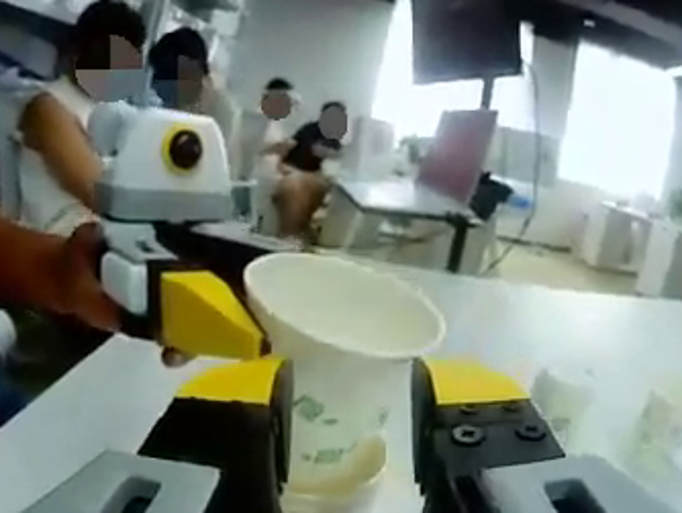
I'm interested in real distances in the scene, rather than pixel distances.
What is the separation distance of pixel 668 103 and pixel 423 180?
5.500 metres

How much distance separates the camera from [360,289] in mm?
177

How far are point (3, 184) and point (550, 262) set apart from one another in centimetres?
468.9

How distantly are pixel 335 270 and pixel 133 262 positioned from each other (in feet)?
0.279

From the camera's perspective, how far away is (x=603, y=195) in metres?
4.754

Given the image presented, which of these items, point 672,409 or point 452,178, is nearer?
point 672,409

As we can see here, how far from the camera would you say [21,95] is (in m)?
1.226

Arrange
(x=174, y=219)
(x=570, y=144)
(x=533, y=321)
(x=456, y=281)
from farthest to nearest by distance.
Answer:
(x=570, y=144) > (x=456, y=281) > (x=533, y=321) > (x=174, y=219)

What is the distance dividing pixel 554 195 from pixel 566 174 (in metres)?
0.301

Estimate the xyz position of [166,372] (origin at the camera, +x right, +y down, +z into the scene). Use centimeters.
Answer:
(-16.2, 11.6, 37.8)

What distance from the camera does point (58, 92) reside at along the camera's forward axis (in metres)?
0.917

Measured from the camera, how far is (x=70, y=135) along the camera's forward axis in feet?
3.016

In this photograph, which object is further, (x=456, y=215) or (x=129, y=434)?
(x=456, y=215)

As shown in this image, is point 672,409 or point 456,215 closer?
point 672,409

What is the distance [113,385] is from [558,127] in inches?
210.57

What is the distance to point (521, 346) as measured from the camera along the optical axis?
0.578 metres

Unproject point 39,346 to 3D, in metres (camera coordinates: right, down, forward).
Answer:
(-0.919, 0.333, 1.092)

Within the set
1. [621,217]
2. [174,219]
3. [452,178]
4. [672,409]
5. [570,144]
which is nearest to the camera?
[174,219]

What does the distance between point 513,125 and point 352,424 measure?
512.9 cm

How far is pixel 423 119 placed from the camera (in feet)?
15.366

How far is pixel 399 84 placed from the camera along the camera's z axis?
4.617 metres

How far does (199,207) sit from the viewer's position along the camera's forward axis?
246 millimetres

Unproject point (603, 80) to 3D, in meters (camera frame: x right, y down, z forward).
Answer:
(3.353, -2.052, 4.415)
